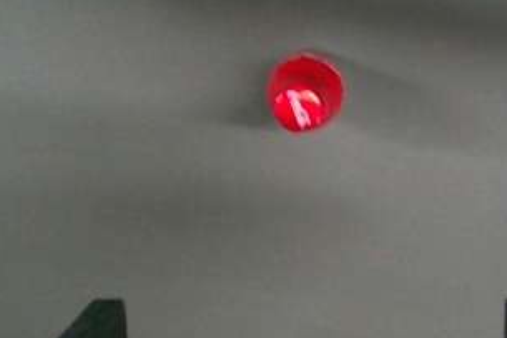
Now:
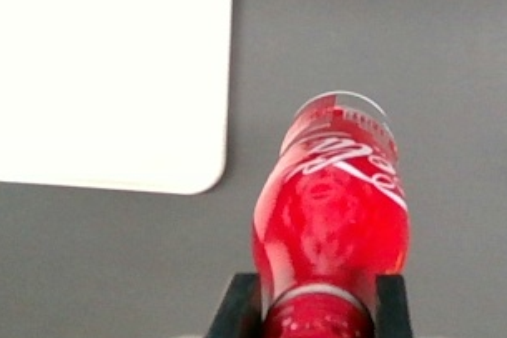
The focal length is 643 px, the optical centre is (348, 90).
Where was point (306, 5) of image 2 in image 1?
[0, 58]
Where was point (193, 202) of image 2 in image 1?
out of view
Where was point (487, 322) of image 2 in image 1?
out of view
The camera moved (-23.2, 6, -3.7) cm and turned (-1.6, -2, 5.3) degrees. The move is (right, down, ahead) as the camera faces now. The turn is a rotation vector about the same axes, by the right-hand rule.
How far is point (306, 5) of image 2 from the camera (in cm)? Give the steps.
Same point in image 1: (0, 58)
Lens distortion: small
Corrected for the turn = (0, 58) rotated by (1.6, 2, -5.3) degrees = (26, 71)
Disparity in x = 26 − 306 = -280 px
Pixels from centre = 26 − 348 = -322 px
Depth = (focal length × move right − pixels from centre × move ahead) / disparity = (643 × (-23.2) − (-322) × (-3.7)) / (-280) = (-14917.6 − 1191.4) / (-280) = -16109 / (-280) = 57.5 cm
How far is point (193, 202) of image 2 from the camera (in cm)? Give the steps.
Same point in image 1: out of view, so can't triangulate
Estimated depth ≈ 59.1 cm
